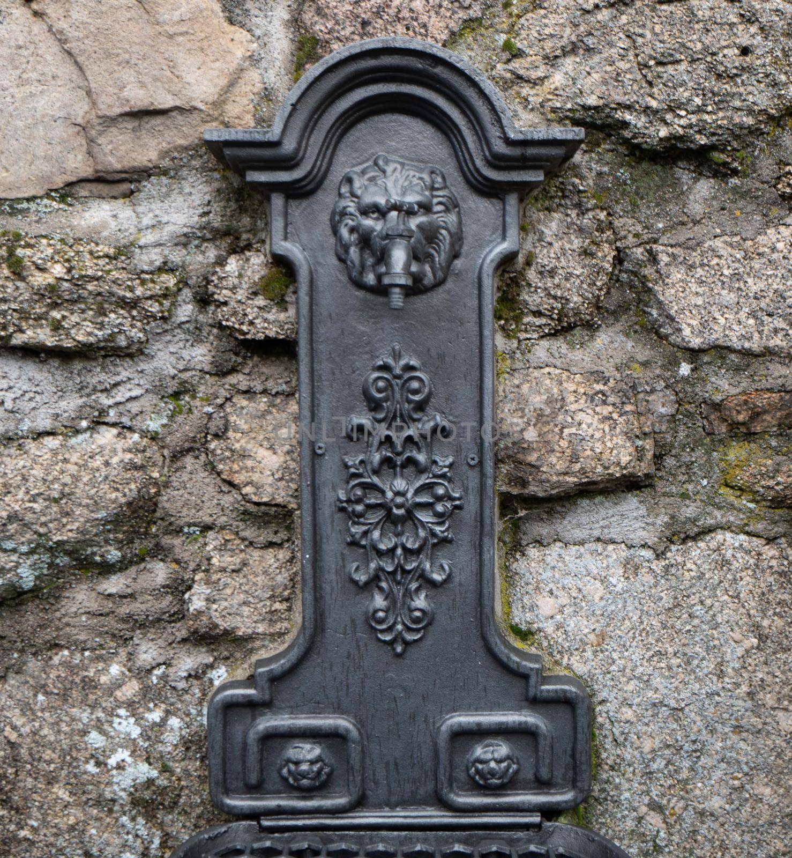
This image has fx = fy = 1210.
Prompt: Is the separation between the cornice ledge and the camera under 200 cm? Write 1 for yes and 0 for no.
Response: 1

Prompt: What is the depth value of the faucet spout? (Unit: cm)
Response: 96.4

Prompt: Work out how far the rough stone block near [569, 434] is from the faucet spout near [397, 261]. (Unit: cm)
Response: 21.2

